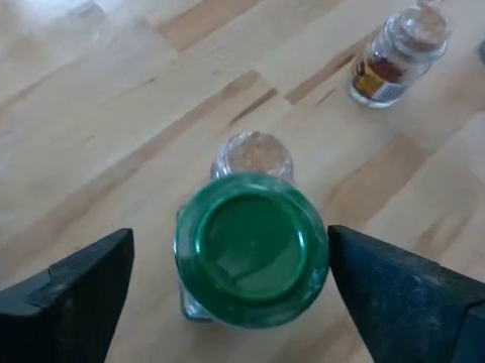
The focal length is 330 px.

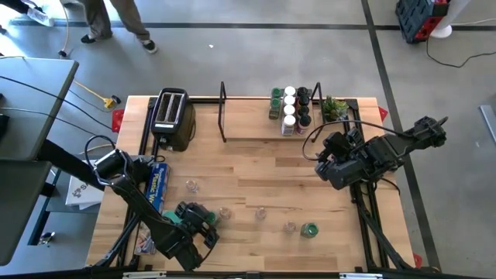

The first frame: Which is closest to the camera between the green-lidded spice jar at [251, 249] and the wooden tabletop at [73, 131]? green-lidded spice jar
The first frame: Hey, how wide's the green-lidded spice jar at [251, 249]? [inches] 1.7
